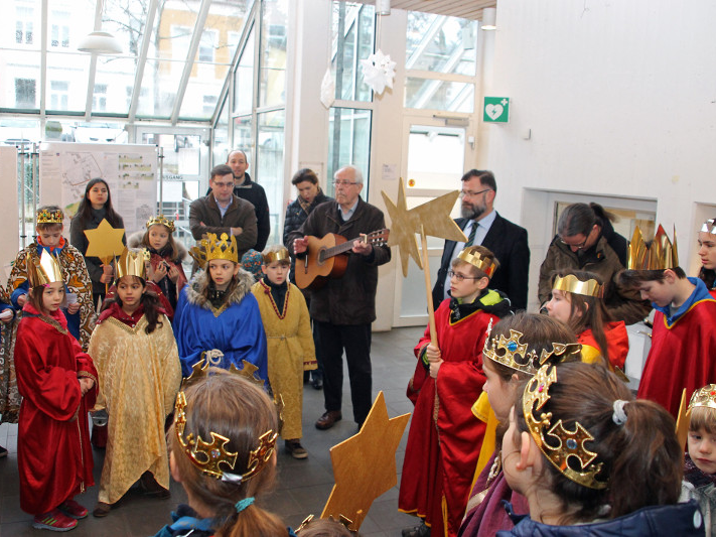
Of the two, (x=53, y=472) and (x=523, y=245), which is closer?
(x=53, y=472)

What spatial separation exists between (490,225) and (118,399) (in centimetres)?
240

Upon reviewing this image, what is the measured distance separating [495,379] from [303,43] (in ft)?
19.3

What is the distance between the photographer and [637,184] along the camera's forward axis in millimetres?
5212

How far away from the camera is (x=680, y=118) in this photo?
4.85 m

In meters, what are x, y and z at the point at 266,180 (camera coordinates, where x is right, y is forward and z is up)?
(-1.18, 8.58, 1.12)

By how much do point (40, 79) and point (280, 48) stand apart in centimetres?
366

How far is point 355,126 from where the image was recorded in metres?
7.59

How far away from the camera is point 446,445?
312 centimetres

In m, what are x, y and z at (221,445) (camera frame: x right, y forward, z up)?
(-0.29, 1.44, -0.38)

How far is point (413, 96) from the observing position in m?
7.77

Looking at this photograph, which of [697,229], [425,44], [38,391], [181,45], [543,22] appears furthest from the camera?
[181,45]

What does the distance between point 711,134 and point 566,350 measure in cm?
337

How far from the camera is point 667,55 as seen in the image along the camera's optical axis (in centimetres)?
495

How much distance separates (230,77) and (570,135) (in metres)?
5.88

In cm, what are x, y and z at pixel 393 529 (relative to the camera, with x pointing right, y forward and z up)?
(19, 356, -138)

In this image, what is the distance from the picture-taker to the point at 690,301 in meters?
2.93

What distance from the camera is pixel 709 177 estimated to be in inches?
183

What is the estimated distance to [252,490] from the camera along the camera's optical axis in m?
1.51

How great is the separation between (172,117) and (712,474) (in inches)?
378

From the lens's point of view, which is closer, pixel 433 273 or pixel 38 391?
pixel 38 391

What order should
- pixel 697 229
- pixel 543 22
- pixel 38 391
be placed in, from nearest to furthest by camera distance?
pixel 38 391 < pixel 697 229 < pixel 543 22

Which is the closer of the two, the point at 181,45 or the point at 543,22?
the point at 543,22
